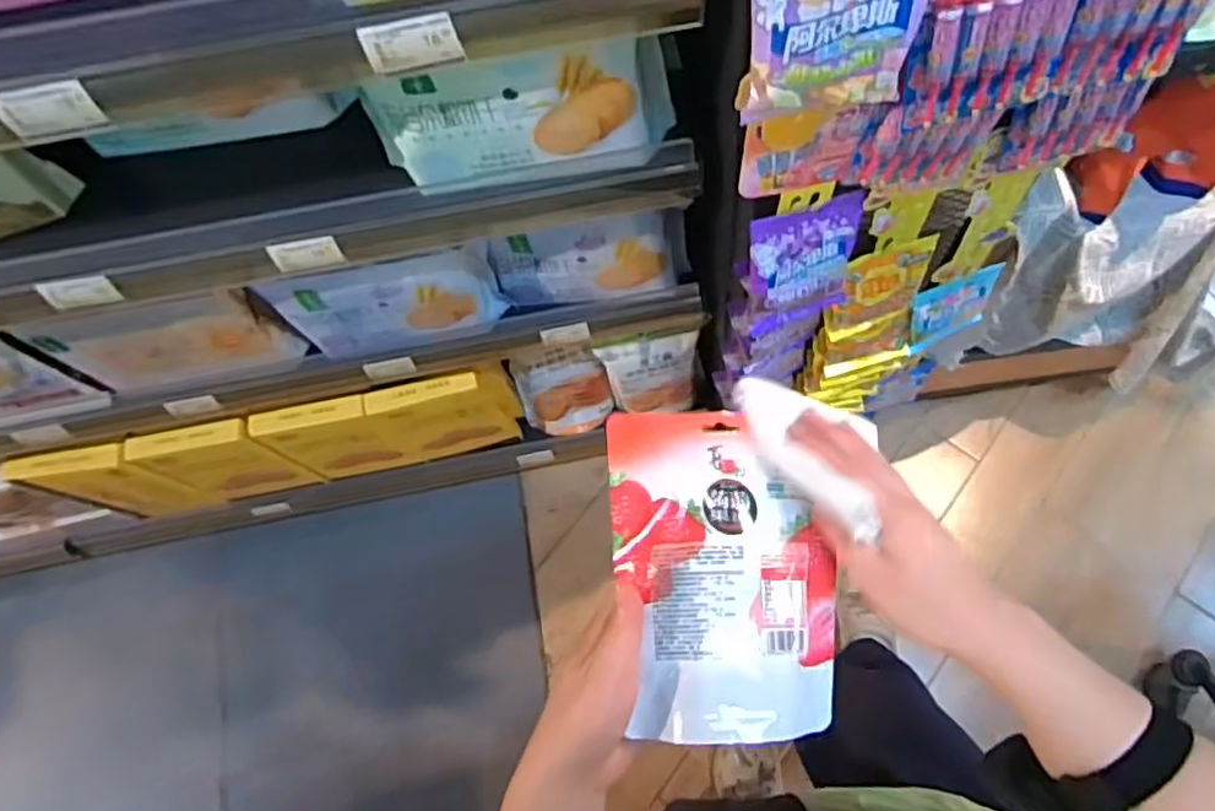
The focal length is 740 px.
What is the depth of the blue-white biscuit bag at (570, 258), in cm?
95.6
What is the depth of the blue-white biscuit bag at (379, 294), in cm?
95.0
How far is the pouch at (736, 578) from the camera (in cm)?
43.0
